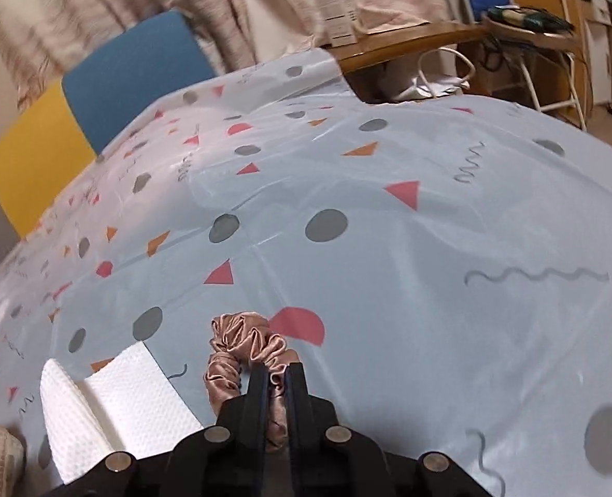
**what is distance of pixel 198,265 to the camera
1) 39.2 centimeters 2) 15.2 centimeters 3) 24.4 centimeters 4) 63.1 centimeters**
3)

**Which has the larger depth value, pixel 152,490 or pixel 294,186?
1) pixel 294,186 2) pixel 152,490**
1)

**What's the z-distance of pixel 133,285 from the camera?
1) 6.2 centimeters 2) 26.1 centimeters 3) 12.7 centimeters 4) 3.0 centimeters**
2)

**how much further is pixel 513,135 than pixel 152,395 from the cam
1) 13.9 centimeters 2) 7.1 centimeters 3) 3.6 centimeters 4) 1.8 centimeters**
2)

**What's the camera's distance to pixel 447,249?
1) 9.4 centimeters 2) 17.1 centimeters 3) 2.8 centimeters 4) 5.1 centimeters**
2)

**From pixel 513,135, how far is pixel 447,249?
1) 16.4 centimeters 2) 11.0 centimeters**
1)

